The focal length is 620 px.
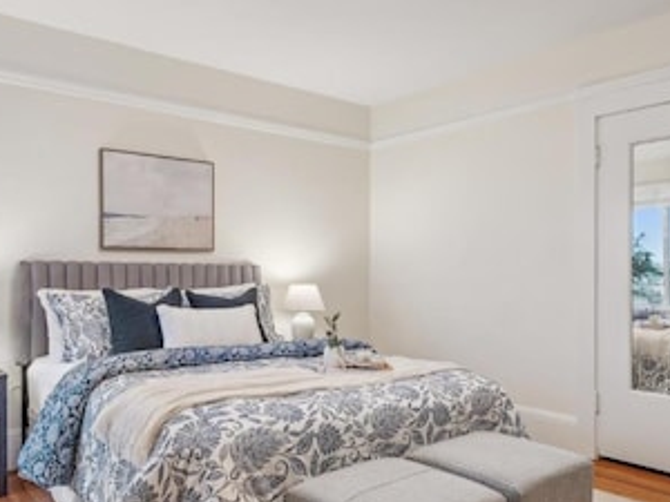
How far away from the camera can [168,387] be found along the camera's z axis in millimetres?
2304

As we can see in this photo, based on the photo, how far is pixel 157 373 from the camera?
8.74ft

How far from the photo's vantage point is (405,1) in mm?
3401

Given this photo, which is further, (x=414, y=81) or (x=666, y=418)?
(x=414, y=81)

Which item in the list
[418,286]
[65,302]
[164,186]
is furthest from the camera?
[418,286]

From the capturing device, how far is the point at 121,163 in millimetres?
4017

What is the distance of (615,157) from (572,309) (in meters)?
0.96

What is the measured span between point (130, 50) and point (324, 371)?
2624 mm

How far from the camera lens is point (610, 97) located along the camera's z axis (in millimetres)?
3795

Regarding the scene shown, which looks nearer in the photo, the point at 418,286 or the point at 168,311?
the point at 168,311

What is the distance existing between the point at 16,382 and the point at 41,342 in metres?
0.27

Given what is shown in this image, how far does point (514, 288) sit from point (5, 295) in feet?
10.6

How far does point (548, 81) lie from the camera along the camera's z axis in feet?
13.6

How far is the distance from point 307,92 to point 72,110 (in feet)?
6.16

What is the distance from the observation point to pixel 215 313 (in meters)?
3.49

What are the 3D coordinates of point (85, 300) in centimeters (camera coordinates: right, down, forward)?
(-140, 28, 343)

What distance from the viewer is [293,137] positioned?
4.93 m

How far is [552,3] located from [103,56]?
8.90ft

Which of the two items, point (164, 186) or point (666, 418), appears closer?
point (666, 418)

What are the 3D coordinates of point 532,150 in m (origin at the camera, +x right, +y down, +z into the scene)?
(1.32, -0.67, 4.22)

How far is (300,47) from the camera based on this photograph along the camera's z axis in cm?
407

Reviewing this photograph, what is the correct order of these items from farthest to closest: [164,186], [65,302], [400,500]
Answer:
1. [164,186]
2. [65,302]
3. [400,500]

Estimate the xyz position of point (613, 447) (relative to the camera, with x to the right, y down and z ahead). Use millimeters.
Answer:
(1687, 1202, 3743)
